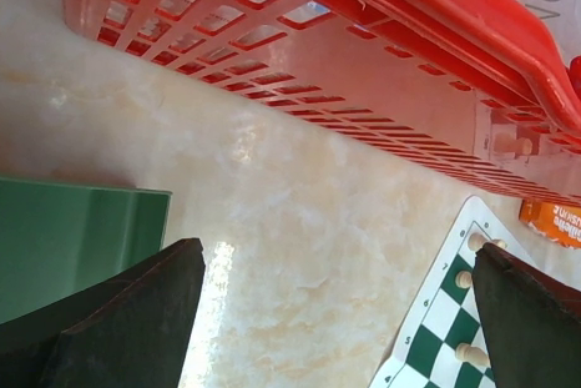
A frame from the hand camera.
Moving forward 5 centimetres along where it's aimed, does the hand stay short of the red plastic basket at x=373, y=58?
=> Yep.
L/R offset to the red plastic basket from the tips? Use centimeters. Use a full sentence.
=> Relative to the jaws, the side-to-side position of the red plastic basket is 1.3 centimetres to the right.
